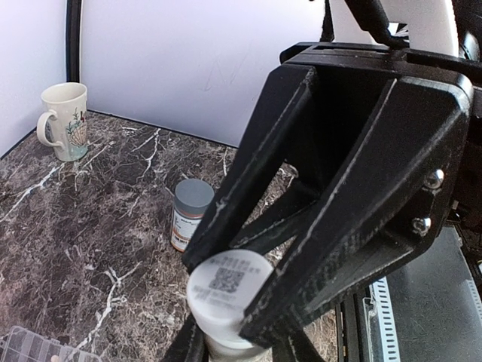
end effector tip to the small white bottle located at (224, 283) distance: 4 cm
